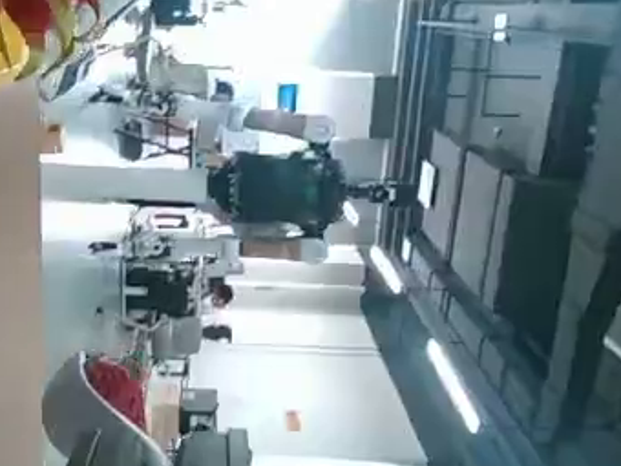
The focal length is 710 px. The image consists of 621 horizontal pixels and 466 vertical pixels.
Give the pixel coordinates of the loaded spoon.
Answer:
(106,412)

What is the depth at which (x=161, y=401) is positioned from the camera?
2.747m

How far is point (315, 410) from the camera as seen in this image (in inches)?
263.77

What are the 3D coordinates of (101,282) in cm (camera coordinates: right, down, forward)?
(-169.3, 40.0, 555.7)

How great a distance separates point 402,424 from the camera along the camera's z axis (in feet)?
21.999

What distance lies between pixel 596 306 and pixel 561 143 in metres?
1.615

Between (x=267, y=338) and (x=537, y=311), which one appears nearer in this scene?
(x=537, y=311)

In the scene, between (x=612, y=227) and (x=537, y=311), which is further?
(x=537, y=311)

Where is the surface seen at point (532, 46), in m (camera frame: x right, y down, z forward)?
(1.867, -1.591, 6.362)

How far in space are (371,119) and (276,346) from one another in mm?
2432

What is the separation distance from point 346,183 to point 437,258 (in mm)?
4874

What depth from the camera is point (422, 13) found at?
6.764m

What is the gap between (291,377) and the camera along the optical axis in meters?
6.946

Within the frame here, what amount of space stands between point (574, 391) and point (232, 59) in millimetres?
3924

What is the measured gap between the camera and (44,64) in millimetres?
563

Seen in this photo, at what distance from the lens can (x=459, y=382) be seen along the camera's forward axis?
5.413m

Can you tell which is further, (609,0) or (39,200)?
(609,0)

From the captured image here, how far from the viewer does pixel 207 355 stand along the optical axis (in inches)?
276.11
